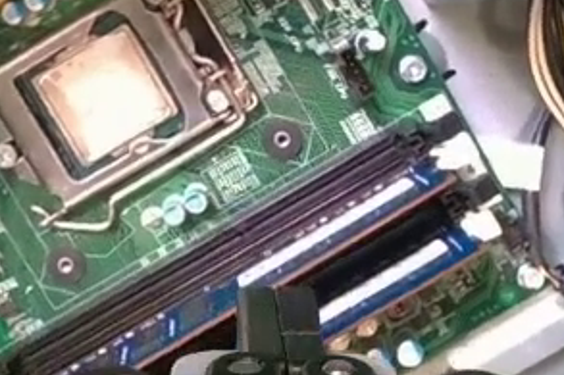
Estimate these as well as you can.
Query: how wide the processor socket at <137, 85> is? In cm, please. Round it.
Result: 7 centimetres
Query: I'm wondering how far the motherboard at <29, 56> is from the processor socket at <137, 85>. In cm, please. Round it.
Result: 3 centimetres
